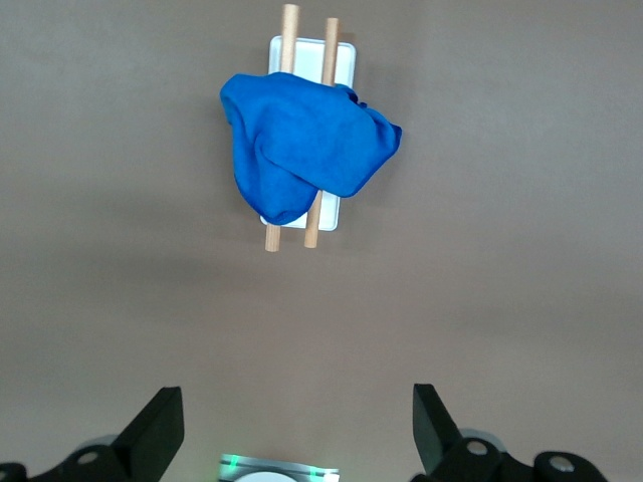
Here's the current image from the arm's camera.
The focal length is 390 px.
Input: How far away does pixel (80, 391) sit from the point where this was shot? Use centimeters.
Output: 61.0 centimeters
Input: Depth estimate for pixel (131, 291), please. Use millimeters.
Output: 568 millimeters
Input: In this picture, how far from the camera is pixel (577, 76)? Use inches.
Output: 19.6 inches
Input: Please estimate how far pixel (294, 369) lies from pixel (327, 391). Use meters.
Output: 0.064 meters
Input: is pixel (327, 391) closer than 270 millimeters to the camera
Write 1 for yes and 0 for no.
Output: 0
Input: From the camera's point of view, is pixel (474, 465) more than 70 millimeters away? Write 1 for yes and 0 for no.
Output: 1
